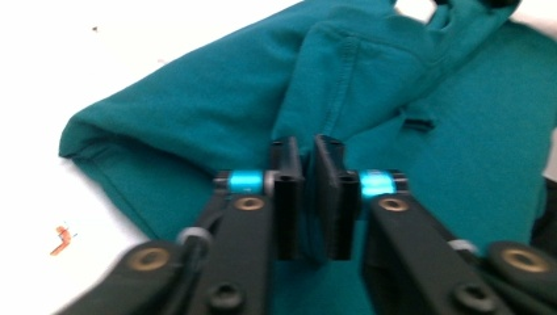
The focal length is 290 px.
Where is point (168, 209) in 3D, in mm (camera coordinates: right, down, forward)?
(-39, 18, 101)

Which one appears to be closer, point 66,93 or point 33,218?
point 33,218

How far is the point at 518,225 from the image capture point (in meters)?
0.157

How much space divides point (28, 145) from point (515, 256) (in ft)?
0.576

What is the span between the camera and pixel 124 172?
10.4cm

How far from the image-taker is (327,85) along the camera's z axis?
15.5 centimetres

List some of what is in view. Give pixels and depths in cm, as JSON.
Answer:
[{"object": "small orange scrap", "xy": [63, 240], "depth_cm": 10.6}]

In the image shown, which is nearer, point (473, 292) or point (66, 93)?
point (473, 292)

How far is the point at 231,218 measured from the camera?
6.8 centimetres

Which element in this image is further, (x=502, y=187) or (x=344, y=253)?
(x=502, y=187)

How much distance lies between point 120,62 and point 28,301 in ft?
0.415

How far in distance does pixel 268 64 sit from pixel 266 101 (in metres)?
0.023

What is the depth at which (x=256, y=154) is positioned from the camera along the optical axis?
13.2 centimetres

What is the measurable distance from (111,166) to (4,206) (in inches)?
1.85

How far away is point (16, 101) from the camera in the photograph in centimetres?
13.8

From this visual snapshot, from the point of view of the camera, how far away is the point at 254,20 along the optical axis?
0.217m

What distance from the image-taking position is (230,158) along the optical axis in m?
0.123

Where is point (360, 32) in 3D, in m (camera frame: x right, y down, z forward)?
(0.050, -0.077, 0.174)
